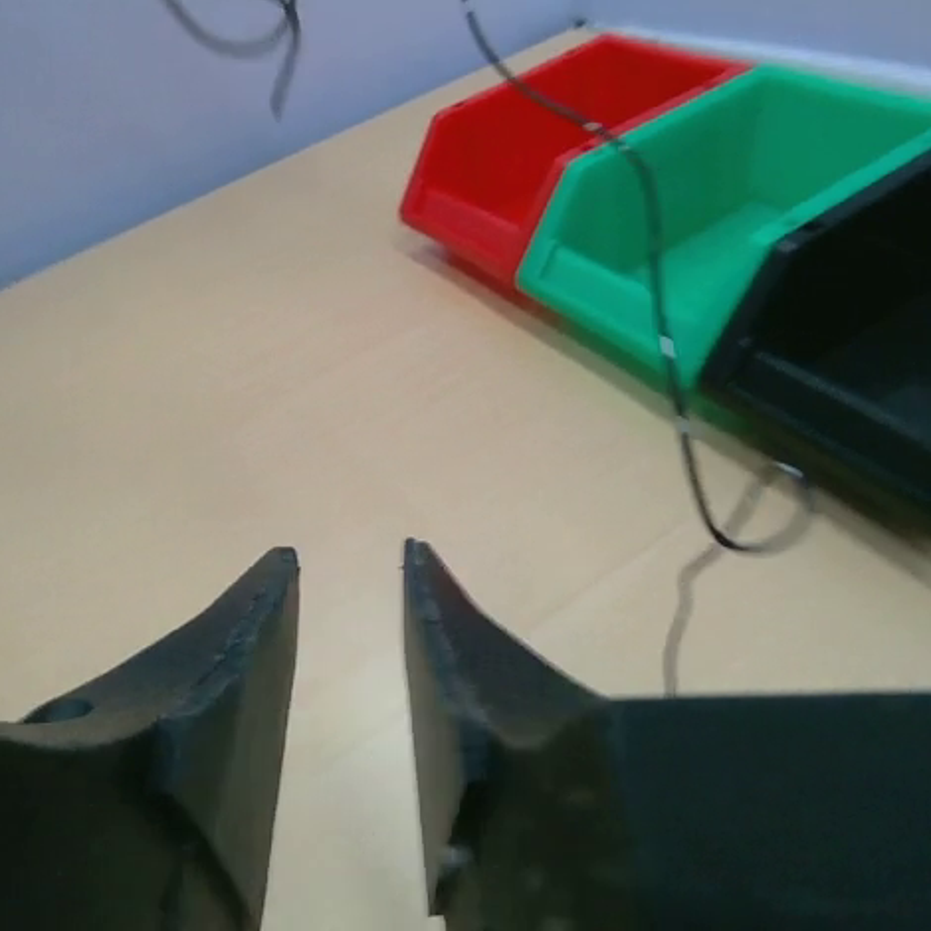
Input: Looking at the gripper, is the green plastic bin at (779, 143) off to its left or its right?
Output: Easy: right.
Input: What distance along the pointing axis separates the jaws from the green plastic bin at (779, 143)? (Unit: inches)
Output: Roughly 12.9 inches ahead of the tips.
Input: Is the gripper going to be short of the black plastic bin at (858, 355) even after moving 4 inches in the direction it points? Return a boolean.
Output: True
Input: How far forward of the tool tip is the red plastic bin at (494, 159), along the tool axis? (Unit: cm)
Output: Looks like 38.6 centimeters.
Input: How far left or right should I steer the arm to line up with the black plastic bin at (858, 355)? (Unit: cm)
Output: 23.0 centimeters right or so.
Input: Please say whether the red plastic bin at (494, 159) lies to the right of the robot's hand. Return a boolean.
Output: True
